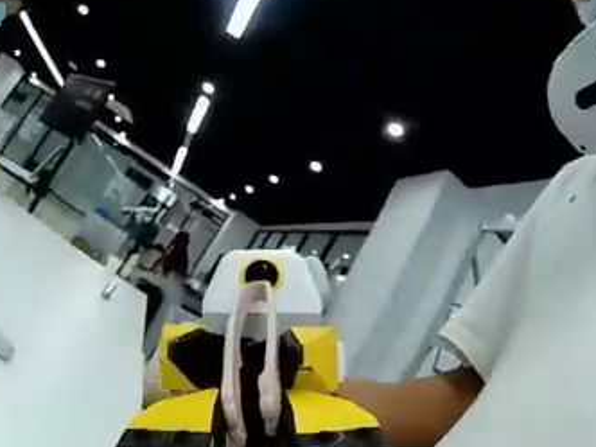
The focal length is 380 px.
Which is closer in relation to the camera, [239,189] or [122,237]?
[122,237]

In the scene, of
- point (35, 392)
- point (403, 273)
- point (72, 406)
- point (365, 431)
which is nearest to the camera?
point (365, 431)

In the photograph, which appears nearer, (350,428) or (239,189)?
(350,428)

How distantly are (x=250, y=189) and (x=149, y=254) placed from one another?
1.837 meters

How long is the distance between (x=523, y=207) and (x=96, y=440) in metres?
2.693

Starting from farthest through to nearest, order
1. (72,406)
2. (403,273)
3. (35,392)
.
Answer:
(403,273)
(72,406)
(35,392)

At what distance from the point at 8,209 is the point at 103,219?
3693mm

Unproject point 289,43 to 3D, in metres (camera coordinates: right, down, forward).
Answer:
(-0.032, -1.472, 2.887)

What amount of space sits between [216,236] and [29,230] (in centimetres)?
446.7

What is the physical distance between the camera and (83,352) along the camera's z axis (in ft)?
2.089

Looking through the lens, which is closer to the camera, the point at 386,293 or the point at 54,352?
the point at 54,352

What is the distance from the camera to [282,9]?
2566mm

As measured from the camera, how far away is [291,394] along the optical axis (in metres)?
0.104

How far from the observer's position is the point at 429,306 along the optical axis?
2.542 meters

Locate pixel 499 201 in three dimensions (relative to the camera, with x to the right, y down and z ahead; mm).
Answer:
(1520, -148, 2554)

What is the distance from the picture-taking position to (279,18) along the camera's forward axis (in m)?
2.671

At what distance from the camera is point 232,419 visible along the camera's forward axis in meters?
0.097

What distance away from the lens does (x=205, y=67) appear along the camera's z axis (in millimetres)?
3800

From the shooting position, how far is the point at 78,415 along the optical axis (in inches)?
16.67

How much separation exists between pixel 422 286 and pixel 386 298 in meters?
0.290

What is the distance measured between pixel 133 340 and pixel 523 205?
2.508 m

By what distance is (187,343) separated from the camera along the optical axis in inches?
4.40

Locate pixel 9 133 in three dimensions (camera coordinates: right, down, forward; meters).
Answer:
(-4.658, -1.476, 4.773)
